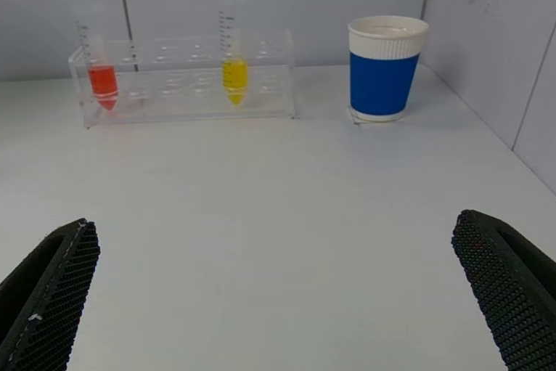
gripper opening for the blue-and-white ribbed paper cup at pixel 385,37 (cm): 6.2
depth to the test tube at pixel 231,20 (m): 0.495
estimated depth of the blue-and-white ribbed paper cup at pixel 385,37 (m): 0.439
